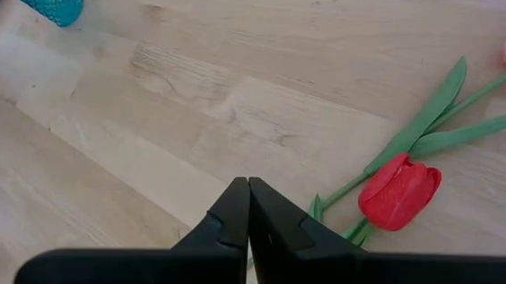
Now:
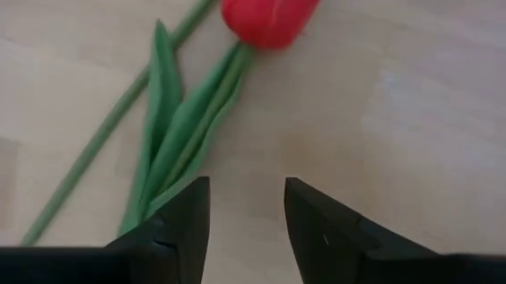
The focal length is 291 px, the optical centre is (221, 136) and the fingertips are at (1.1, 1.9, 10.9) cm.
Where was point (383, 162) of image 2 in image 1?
out of view
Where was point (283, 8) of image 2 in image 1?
[398, 213]
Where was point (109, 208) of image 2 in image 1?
out of view
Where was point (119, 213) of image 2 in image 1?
out of view
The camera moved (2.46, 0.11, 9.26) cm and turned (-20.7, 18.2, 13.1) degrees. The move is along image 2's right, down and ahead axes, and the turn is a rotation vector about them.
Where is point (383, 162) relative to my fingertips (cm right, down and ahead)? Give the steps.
Same point in image 1: out of view, so can't triangulate
Depth ≈ 12.6 cm
Right of the camera = (x − centre x) × depth / focal length = (383 − 221) × 12.6 / 291 = 7.0 cm
Down from the camera = (y − centre y) × depth / focal length = (162 − 136) × 12.6 / 291 = 1.1 cm
From the fingertips = (right, down, depth) − fingertips = (7.0, 1.1, 12.6) − (1.1, 1.9, 10.9) = (5.9, -0.8, 1.7) cm
Between the fingers? no
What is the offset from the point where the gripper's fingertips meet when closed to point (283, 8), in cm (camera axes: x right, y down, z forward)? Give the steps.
Same point in image 1: (398, 213)
Lens distortion: small
With the camera's turn undone = (398, 213) rotated by (20.7, -18.2, -13.1) degrees = (288, 76)
Disparity in y = 76 − 8 = 68 px
Pixels from centre = 76 − 136 = -60 px
Depth = (focal length × move down − pixels from centre × move ahead) / disparity = (291 × 0.11 − (-60) × 9.26) / 68 = (32.01 − (-555.6)) / 68 = 587.61 / 68 = 8.6 cm
Right of the camera = (x − centre x) × depth / focal length = (283 − 221) × 8.6 / 291 = 1.8 cm
Down from the camera = (y − centre y) × depth / focal length = (8 − 136) × 8.6 / 291 = -3.8 cm
From the fingertips = (right, down, depth) − fingertips = (1.8, -3.8, 8.6) − (1.1, 1.9, 10.9) = (0.7, -5.7, -2.3) cm
Between the fingers? no
